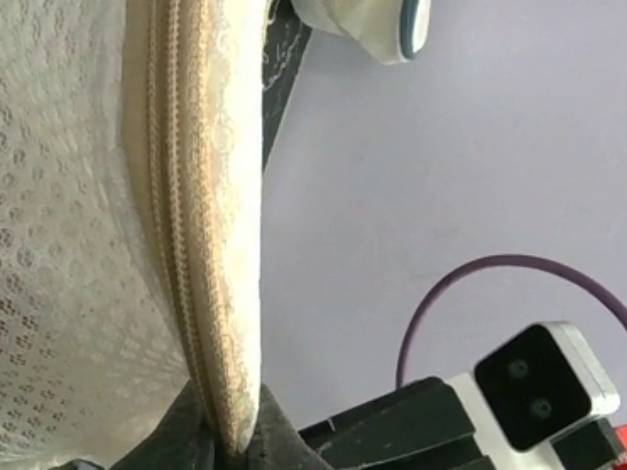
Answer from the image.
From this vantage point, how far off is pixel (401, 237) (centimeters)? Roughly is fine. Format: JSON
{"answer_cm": 79}
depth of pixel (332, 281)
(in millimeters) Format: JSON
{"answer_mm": 804}
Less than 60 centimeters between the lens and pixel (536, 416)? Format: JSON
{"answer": true}
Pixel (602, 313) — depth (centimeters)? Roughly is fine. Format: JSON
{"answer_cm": 72}
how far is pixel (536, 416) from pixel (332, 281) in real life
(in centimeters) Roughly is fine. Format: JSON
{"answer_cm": 52}
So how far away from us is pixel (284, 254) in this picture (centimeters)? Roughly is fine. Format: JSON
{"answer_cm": 82}
